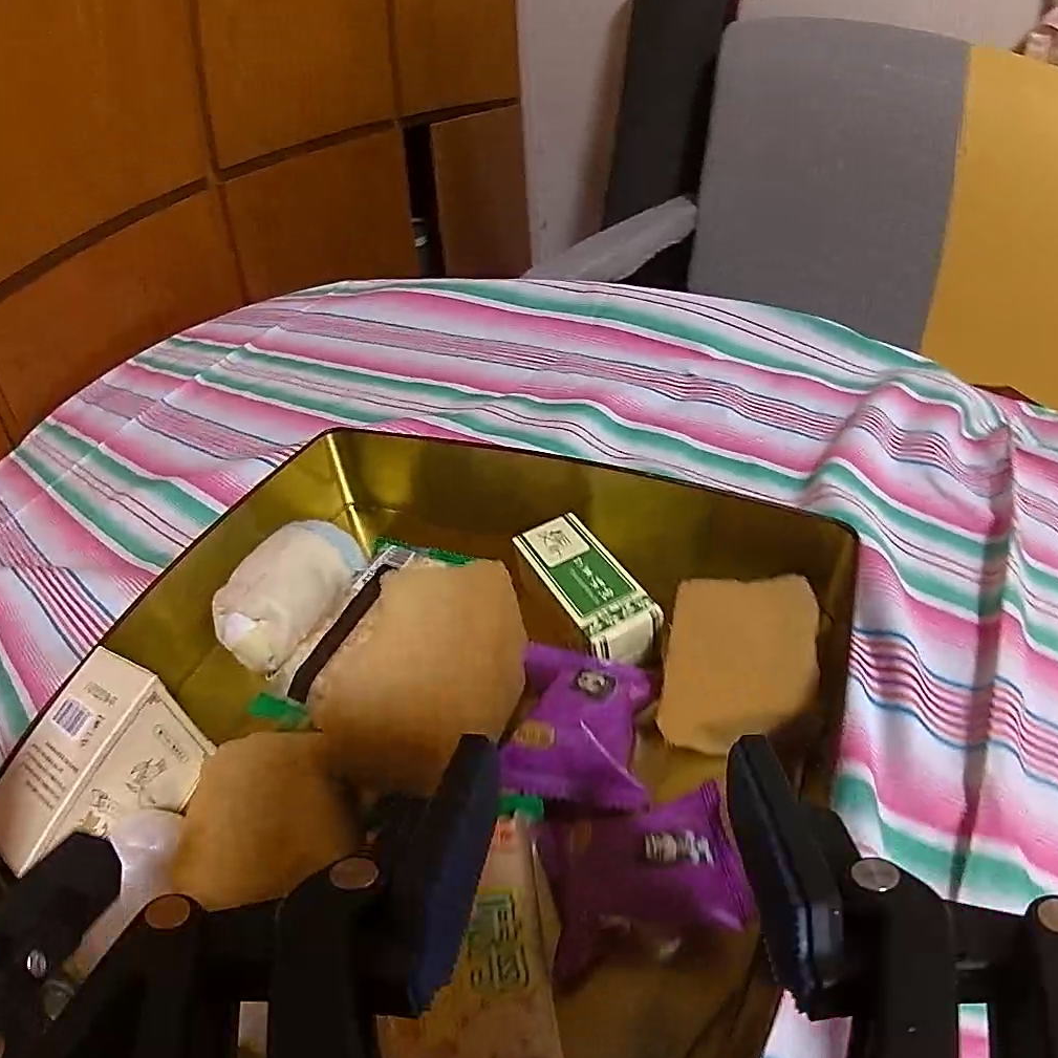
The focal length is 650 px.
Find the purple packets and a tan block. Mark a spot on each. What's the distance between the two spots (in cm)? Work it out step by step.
Purple packets: pixel (585, 717), depth ≈ 20.9 cm
Tan block: pixel (742, 660), depth ≈ 21.9 cm
Gap in the image plane ≈ 5.7 cm
Depth gap = 21.9 - 20.9 = 1.0 cm
Straight-line distance = √(gap in the image plane² + depth gap²) = √(5.7² + 1.0²) = 5.8 cm
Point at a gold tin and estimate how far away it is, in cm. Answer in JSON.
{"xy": [585, 476], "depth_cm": 28.4}
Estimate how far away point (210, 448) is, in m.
0.41
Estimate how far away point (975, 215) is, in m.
0.68
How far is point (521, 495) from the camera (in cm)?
30.3
